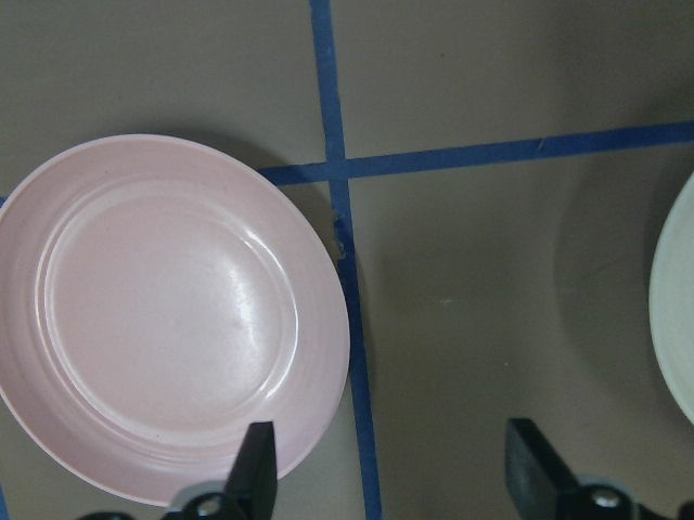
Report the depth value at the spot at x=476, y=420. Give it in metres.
0.278
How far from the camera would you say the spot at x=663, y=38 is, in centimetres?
23.1
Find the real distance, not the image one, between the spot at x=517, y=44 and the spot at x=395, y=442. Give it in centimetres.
21.8
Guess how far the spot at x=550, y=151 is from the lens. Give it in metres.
0.246
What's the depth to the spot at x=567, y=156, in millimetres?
245
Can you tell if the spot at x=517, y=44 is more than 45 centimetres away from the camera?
no
